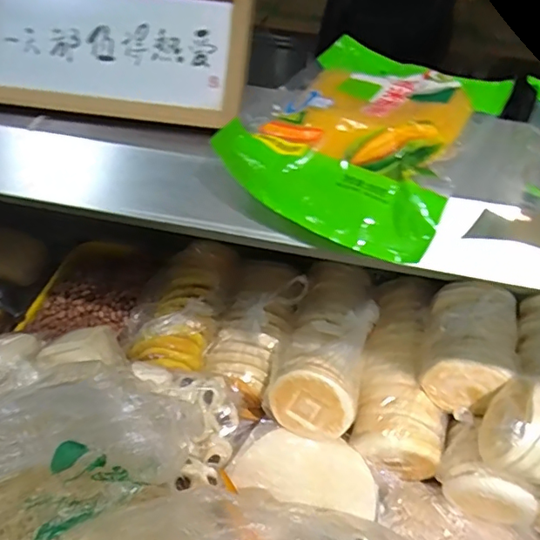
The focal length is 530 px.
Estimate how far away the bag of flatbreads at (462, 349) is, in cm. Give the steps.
Opposite edges: (457, 282), (457, 418)
Physical span ≈ 21.7 cm
Span in pixels = 418 - 282 = 136 px
Distance from the camera = focal length * physical span / span in pixels = 530 * 21.7 / 136 = 84.6 cm
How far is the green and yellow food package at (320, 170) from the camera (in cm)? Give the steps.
Opposite edges: (212, 136), (426, 249)
Physical span ≈ 20.6 cm
Span in pixels = sqrt((426 - 212)^2 + (249 - 136)^2) = 242 px
Distance from the camera = focal length * physical span / span in pixels = 530 * 20.6 / 242 = 45.1 cm
